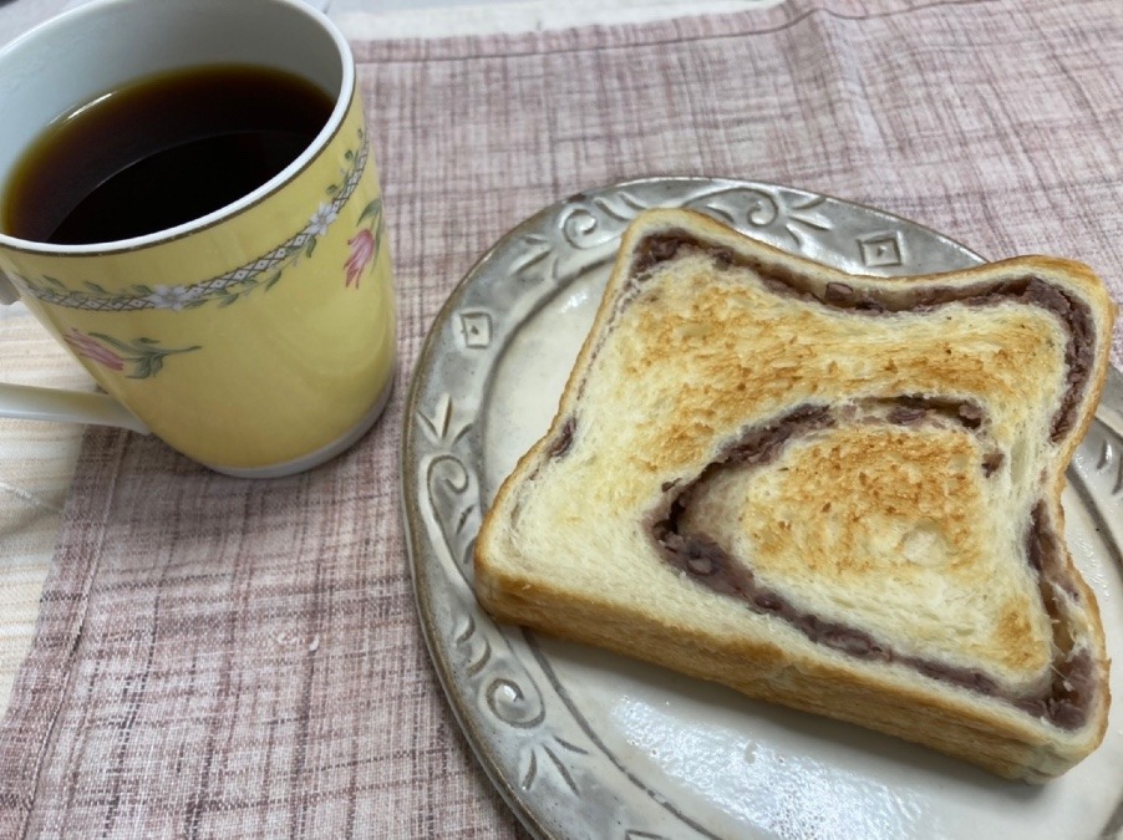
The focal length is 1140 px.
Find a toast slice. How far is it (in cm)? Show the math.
Location: (823, 489)
Endpoints: (559, 415), (1087, 589)
Span in pixels = √((1087 - 559)² + (589 - 415)²) = 556 px
Real span ≈ 11.5 cm
Distance = focal length × real span / span in pixels = 1140 × 11.5 / 556 = 23.6 cm
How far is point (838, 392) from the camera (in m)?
0.25
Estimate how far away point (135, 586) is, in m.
0.25
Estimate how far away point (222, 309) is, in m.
0.21
